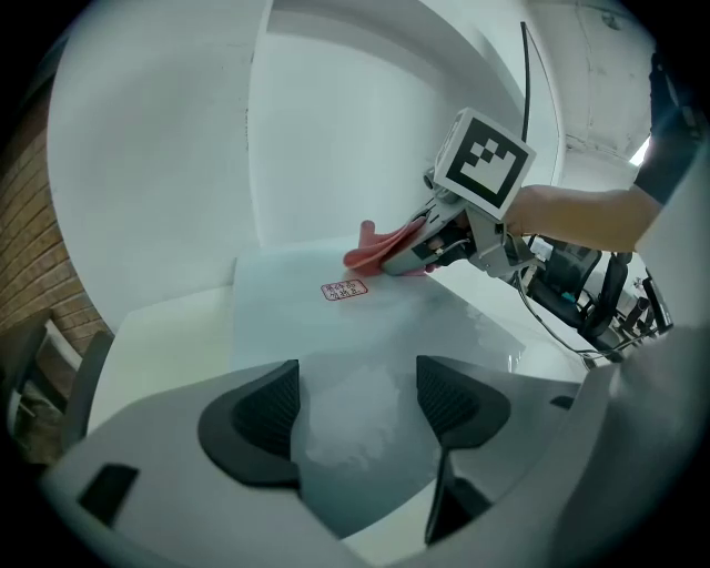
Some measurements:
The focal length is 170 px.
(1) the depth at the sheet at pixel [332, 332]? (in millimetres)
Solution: 112 millimetres
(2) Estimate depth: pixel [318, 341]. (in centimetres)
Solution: 10.7 centimetres
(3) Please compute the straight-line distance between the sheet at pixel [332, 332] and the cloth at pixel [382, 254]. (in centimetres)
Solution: 11.3 centimetres
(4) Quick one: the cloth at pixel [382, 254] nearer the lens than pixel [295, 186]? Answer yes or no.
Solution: yes
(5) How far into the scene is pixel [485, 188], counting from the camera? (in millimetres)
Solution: 97 millimetres
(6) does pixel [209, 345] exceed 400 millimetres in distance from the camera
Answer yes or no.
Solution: no
